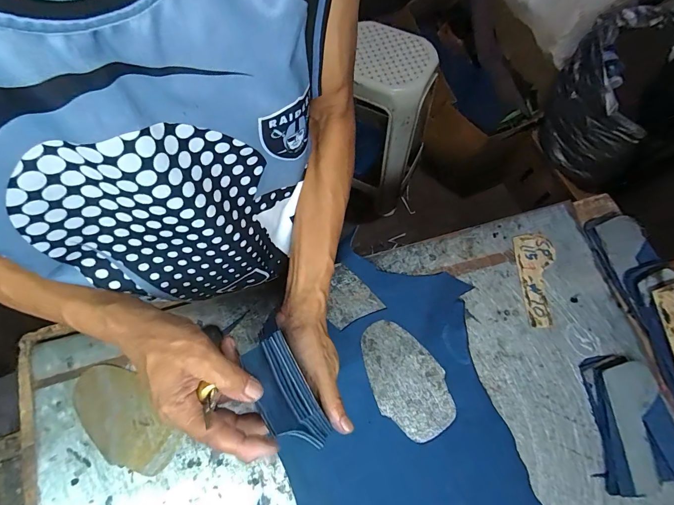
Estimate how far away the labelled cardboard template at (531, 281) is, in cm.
48.8
